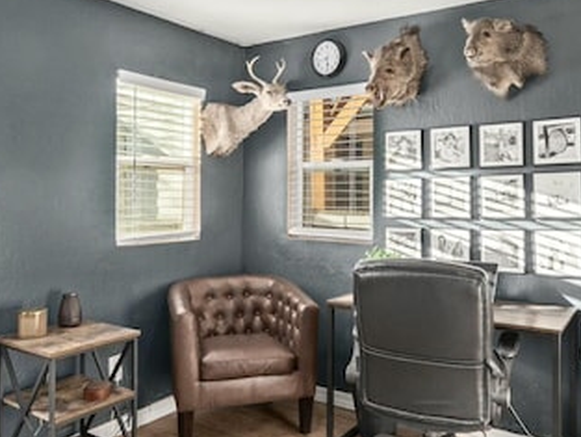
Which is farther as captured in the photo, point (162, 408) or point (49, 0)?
point (162, 408)

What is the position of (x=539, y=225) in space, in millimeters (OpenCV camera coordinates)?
(1307, 35, 3034)

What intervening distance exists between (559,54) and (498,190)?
2.51 ft

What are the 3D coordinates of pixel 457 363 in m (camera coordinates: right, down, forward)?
(0.69, 0.59, 2.40)

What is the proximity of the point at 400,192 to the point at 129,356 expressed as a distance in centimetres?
183

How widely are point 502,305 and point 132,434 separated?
6.29 ft

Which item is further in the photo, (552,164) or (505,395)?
(552,164)

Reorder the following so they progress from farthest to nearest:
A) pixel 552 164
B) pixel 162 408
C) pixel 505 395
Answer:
pixel 162 408, pixel 552 164, pixel 505 395

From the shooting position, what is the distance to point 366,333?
2.58 meters

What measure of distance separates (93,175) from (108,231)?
0.32 m

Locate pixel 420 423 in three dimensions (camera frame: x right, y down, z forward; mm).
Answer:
(556, 864, 2515)

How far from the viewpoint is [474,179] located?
3.23 m

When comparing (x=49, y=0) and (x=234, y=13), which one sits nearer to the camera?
(x=49, y=0)

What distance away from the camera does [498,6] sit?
3122 mm

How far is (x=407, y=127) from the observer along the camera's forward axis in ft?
11.4

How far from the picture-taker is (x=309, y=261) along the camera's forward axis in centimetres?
392

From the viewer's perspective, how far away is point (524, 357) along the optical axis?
313 cm

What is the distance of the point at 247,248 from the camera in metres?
4.24

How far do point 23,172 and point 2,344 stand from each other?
807mm

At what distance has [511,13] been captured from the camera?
3086mm

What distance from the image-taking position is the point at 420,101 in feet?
11.2

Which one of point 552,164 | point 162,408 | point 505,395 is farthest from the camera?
point 162,408

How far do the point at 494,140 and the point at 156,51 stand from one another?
6.72 feet
